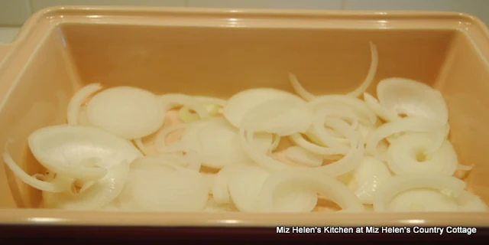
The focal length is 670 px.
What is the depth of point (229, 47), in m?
0.458
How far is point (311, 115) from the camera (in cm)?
44.9
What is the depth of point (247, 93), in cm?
46.4
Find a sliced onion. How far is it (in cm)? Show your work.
Position in the image: (325, 169)
Opposite edges: (241, 146), (362, 154)
Span in the image = sqrt((362 - 241)^2 + (154 - 146)^2) = 121 px
Real span: about 7.5 cm
Distance from the camera = focal length * real span / span in the image = 670 * 7.5 / 121 = 41.5 cm
